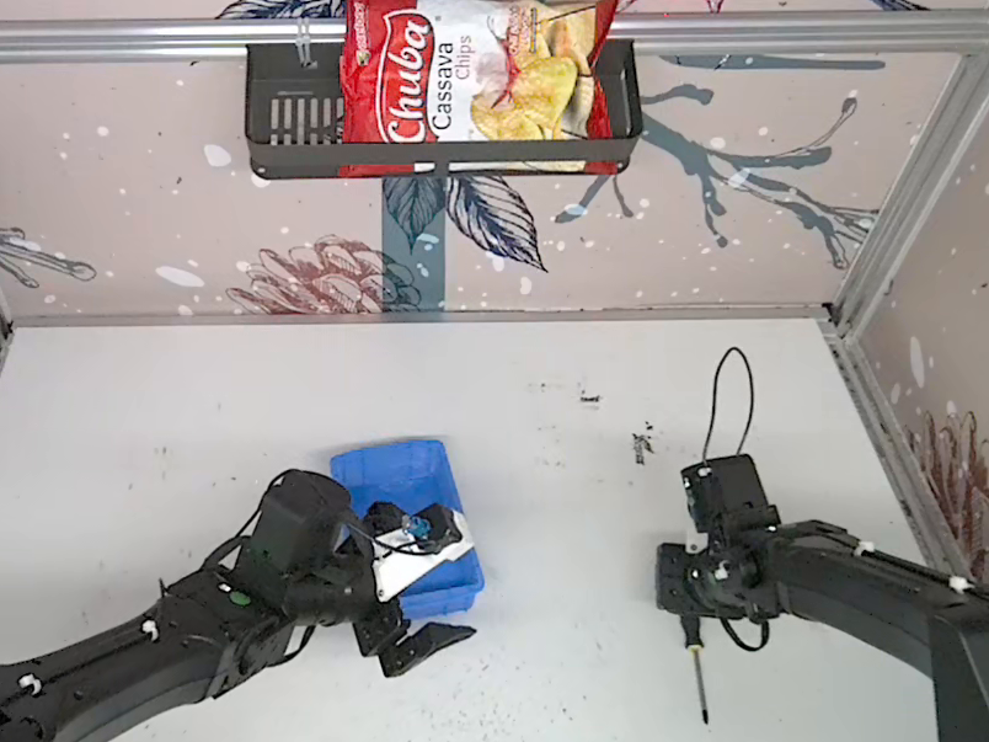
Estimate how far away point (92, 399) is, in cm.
116.6
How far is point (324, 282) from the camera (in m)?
1.24
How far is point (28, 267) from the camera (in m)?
1.21
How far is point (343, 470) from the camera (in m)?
1.02
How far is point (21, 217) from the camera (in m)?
1.14
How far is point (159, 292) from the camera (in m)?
1.24
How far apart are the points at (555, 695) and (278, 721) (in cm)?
27.8
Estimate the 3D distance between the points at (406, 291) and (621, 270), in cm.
29.6
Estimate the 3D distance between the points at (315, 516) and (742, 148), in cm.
75.3
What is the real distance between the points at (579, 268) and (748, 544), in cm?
60.0
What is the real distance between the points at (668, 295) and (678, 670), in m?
0.56
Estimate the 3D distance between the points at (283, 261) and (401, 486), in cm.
36.2
